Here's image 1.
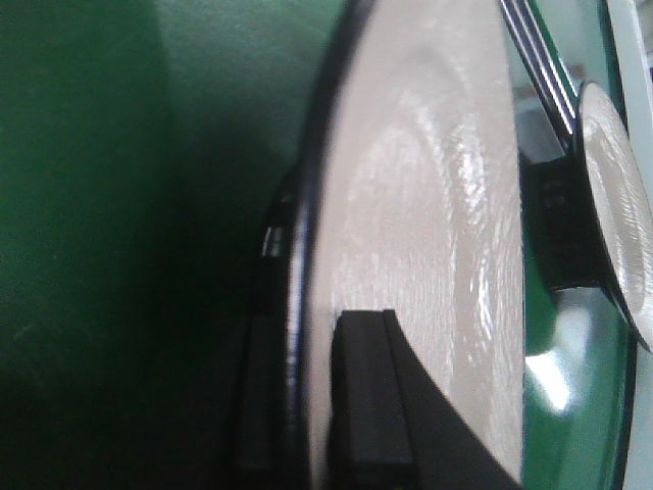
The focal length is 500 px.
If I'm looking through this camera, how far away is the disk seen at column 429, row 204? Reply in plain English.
The disk seen at column 429, row 204 lies at roughly 202 mm from the camera.
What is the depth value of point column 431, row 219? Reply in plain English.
Point column 431, row 219 appears at a camera distance of 205 mm.
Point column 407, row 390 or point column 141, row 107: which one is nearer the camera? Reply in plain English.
Looking at point column 407, row 390 and point column 141, row 107, the camera sits closer to point column 407, row 390.
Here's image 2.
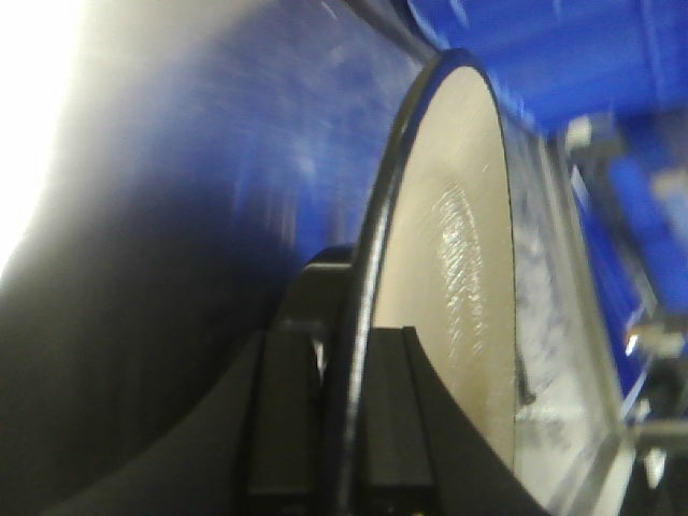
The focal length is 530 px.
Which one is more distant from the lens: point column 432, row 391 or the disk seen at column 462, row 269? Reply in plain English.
Between point column 432, row 391 and the disk seen at column 462, row 269, the more distant from the lens is the disk seen at column 462, row 269.
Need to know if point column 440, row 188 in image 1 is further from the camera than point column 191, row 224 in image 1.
Yes.
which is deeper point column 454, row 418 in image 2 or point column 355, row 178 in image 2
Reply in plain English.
Checking point column 454, row 418 in image 2 against point column 355, row 178 in image 2, the farther from the camera turns out to be point column 355, row 178 in image 2.
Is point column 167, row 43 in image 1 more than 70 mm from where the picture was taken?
Yes.
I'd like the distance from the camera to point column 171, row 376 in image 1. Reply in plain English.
Looking through the camera, point column 171, row 376 in image 1 is about 146 mm away.
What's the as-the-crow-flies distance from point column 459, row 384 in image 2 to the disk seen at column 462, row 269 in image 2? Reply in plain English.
distance from point column 459, row 384 in image 2 to the disk seen at column 462, row 269 in image 2 is roughly 48 mm
